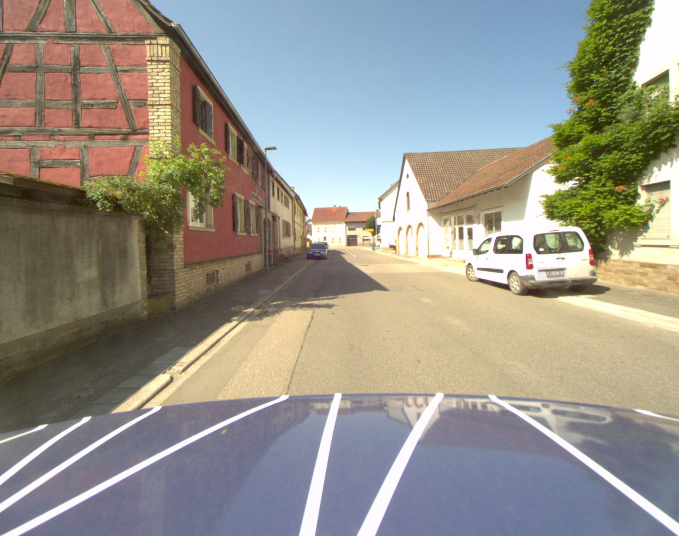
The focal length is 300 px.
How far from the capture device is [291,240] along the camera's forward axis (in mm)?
30671

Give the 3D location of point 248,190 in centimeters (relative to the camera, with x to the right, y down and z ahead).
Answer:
(-417, -357, 1346)

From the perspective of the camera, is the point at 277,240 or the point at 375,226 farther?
the point at 375,226

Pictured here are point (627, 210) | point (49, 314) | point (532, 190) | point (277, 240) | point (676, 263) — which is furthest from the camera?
point (277, 240)

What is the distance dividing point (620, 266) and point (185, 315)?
11734 millimetres

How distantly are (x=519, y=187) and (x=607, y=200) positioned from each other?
5.99m

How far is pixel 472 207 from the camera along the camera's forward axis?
18.6 m

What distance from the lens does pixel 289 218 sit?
93.9 feet

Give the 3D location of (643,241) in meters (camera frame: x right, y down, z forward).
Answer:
(7.98, -0.71, 7.92)

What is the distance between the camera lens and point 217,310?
24.4ft

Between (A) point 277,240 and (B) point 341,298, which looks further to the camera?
(A) point 277,240

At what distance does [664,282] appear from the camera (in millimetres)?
7360

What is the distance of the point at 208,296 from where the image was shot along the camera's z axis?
340 inches

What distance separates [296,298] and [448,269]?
9.56 m

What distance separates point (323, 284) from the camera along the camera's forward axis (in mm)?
11624

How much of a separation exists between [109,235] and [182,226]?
7.66 feet

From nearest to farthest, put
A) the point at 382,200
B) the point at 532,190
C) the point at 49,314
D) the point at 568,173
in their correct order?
the point at 49,314
the point at 568,173
the point at 532,190
the point at 382,200

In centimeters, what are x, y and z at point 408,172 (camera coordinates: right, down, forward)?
(663, -929, 2851)

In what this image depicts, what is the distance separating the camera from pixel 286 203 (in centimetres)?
2710

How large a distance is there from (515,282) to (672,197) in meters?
3.97

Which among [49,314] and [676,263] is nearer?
[49,314]

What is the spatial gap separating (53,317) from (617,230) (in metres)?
12.1

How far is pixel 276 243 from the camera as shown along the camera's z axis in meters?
22.1
